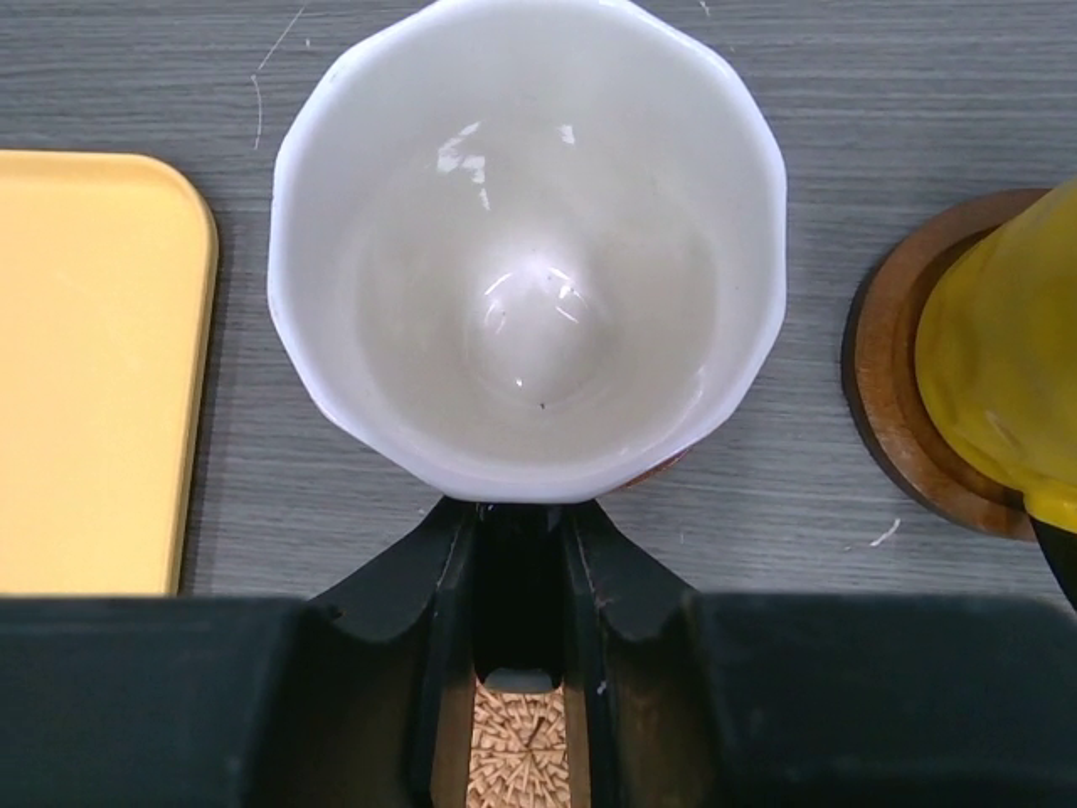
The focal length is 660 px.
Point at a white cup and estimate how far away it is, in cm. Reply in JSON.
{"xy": [529, 236], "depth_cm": 13.1}
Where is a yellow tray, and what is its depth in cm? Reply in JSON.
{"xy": [106, 234], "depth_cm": 23.9}
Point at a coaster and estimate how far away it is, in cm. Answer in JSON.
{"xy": [899, 433], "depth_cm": 20.0}
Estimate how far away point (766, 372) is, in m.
0.216
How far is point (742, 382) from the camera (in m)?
0.097
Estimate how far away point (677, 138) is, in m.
0.105
